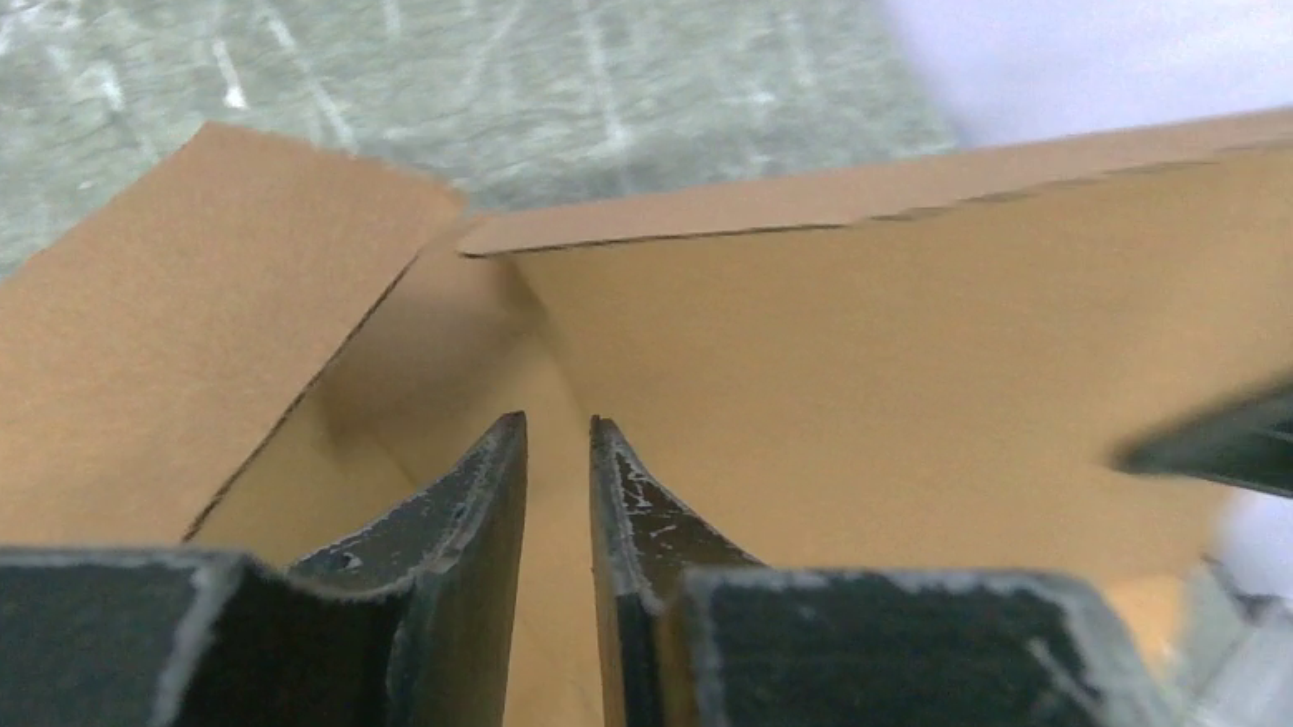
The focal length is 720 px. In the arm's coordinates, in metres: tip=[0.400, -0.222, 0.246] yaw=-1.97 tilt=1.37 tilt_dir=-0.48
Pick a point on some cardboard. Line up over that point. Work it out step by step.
Cardboard: pixel (880, 382)
Going straight down, the gripper lands at: (386, 582)
Gap right in the picture ≈ 0.111 m
Gap up in the picture ≈ 0.037 m
Picture right, in the arm's axes = (cos(yaw), sin(yaw)) = (cos(-1.97), sin(-1.97)) = (-0.389, -0.921)
Picture up, in the arm's axes = (-sin(yaw), cos(yaw)) = (0.921, -0.389)
Move = gap right × picture right + gap up × picture up = 0.111 × (-0.389, -0.921) + 0.037 × (0.921, -0.389) = (-0.009, -0.117) m
Goal = tip + move = (0.400, -0.222) + (-0.009, -0.117) = (0.391, -0.339) m
Distance to move = √((-0.009)² + (-0.117)²) = 0.117 m
Lined up before moving (within 0.02 m)? 0.117 ≥ 0.02, so no
